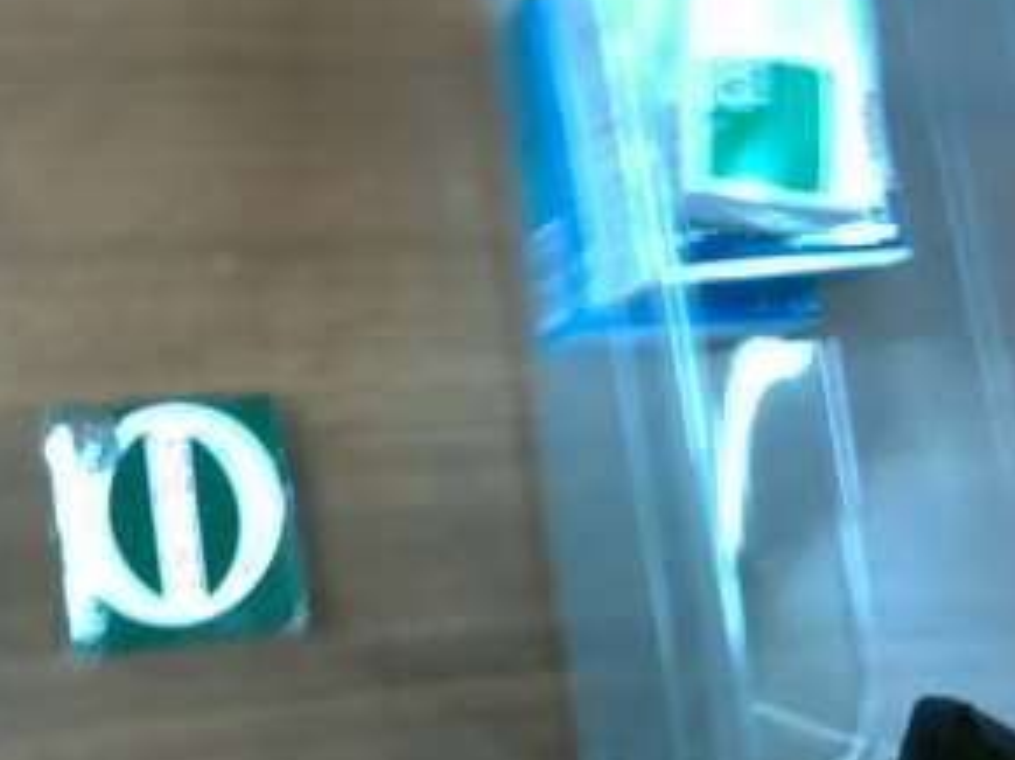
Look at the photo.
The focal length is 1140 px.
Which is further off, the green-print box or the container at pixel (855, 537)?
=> container
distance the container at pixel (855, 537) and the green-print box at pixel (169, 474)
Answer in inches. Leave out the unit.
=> 9.2
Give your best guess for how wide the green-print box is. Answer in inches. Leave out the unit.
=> 2.5
